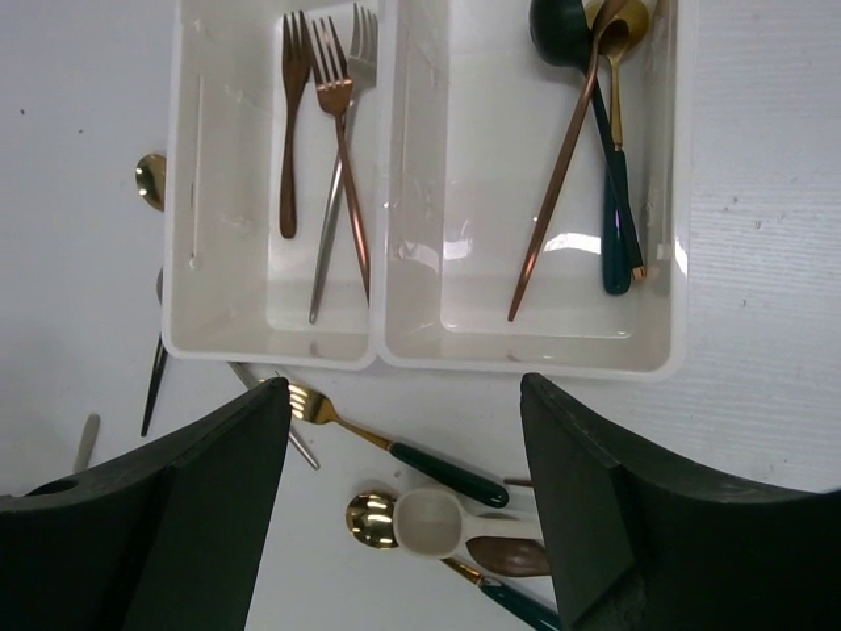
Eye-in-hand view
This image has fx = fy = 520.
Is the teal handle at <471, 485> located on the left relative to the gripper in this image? no
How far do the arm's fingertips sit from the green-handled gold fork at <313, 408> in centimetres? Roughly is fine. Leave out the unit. 24
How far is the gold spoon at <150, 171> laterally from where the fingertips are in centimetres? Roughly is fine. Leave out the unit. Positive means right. -21
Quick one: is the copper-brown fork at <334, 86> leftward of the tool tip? yes
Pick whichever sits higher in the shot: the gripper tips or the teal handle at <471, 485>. the gripper tips
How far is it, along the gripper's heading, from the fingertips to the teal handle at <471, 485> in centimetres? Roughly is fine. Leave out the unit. 5
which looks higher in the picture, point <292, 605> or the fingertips the fingertips
